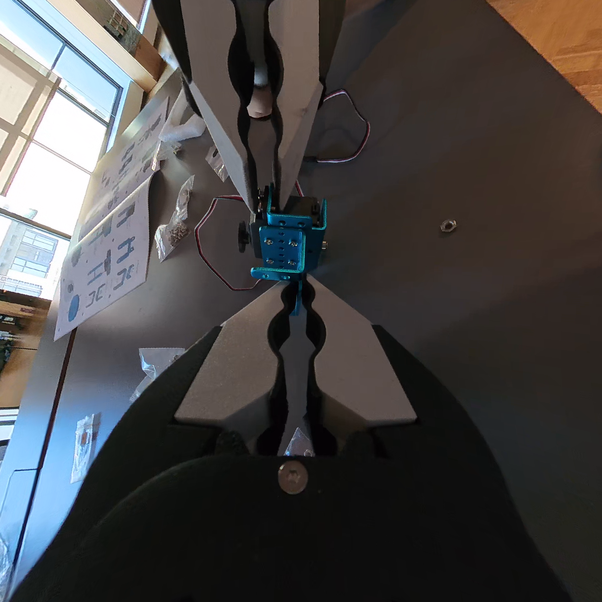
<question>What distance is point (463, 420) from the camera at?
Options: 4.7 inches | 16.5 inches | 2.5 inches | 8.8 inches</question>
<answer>2.5 inches</answer>
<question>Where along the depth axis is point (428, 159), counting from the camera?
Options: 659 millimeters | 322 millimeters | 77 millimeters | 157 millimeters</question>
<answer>157 millimeters</answer>
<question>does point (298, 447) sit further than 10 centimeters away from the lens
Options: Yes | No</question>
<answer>Yes</answer>
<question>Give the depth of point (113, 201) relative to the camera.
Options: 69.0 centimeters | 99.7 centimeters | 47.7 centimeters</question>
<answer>47.7 centimeters</answer>
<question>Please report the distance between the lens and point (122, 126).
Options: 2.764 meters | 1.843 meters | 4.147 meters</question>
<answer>4.147 meters</answer>
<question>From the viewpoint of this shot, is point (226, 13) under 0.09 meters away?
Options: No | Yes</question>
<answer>No</answer>
